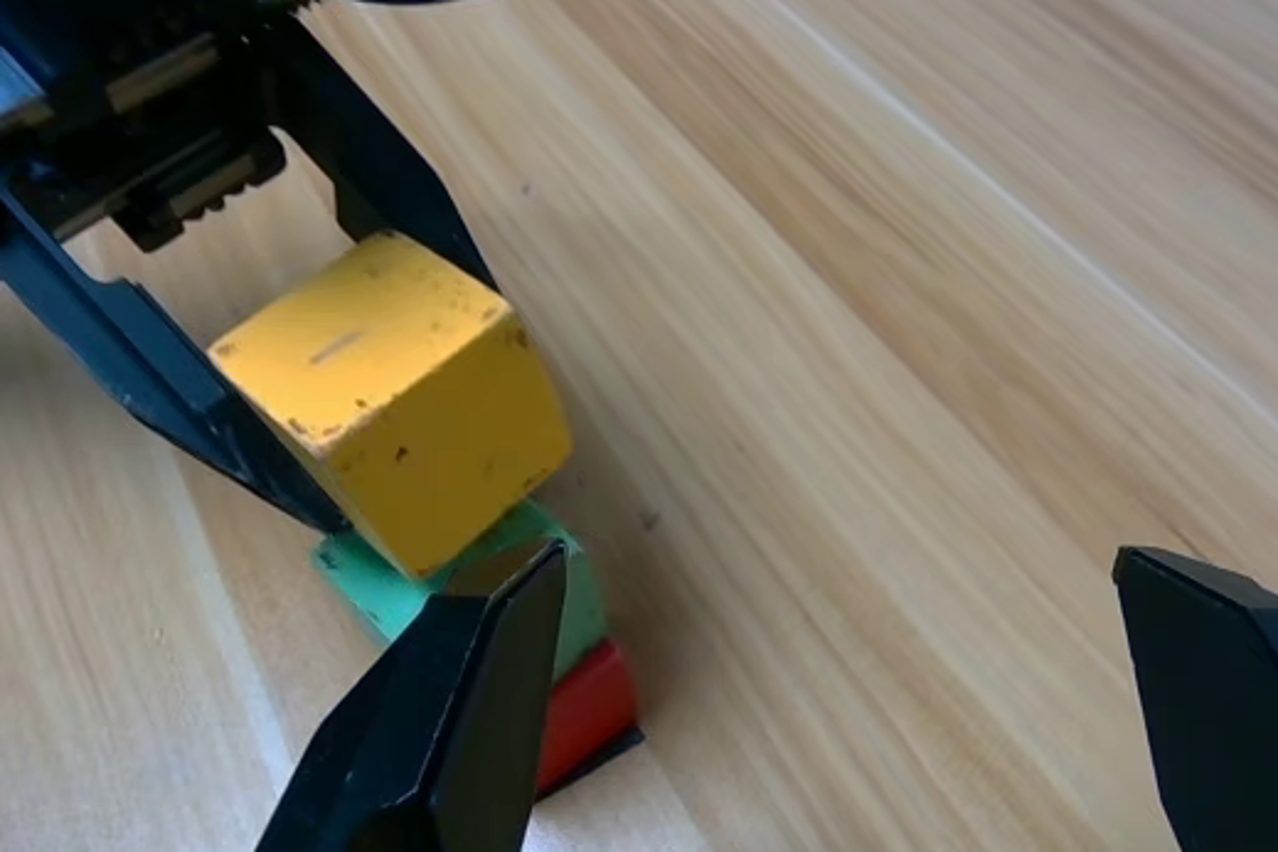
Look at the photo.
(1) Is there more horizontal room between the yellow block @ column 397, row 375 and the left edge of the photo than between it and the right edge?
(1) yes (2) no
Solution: (2)
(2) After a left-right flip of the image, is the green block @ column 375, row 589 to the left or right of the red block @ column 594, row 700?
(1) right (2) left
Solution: (1)
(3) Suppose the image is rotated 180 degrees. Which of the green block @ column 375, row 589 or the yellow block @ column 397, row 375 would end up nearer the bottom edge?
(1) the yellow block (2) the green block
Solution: (1)
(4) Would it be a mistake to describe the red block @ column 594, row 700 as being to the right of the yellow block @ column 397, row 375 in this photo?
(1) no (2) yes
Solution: (1)
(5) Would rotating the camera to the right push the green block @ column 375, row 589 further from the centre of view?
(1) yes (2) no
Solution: (1)
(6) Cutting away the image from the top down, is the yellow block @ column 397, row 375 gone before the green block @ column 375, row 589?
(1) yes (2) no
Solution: (1)
